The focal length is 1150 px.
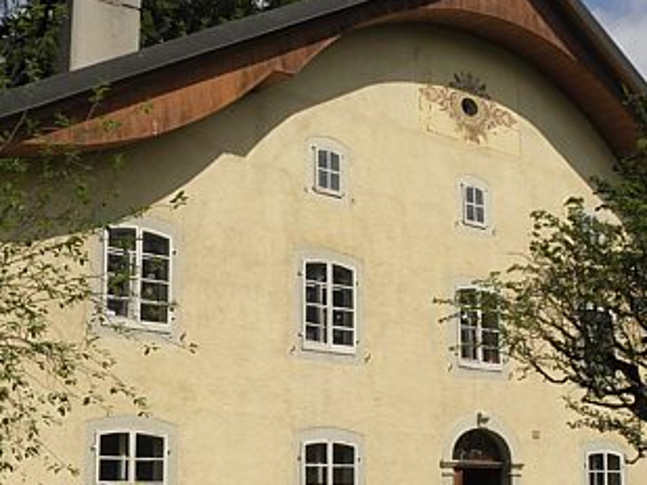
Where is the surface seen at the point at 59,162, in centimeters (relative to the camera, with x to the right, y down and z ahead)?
(-321, -98, 1414)

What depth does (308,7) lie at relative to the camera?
16.5 meters

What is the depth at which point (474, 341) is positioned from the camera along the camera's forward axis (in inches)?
731

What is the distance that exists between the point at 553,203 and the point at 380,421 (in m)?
5.74

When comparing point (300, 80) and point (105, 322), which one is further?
point (300, 80)

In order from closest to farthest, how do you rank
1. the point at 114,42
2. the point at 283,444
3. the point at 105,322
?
the point at 105,322, the point at 283,444, the point at 114,42

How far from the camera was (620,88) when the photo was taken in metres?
20.8

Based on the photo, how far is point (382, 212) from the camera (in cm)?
1785

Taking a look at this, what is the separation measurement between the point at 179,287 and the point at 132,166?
1.70 meters

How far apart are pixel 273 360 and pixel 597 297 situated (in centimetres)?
483

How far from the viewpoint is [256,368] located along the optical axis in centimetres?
1583

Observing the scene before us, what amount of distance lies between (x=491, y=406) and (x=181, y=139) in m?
6.72

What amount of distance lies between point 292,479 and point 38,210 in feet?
20.1

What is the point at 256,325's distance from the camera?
1593 centimetres

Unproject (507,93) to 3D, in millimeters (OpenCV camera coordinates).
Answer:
(3249, -2638, 20279)

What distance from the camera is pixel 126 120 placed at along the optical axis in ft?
47.3

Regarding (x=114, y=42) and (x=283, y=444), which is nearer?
(x=283, y=444)

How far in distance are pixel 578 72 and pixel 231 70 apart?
7.52 meters

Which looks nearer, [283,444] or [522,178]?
[283,444]

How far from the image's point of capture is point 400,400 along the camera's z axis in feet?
56.9

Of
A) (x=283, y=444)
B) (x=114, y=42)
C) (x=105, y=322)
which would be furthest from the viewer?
(x=114, y=42)

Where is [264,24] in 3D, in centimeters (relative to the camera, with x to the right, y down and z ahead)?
(-80, -300, 1586)

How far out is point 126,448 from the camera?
14.4 metres
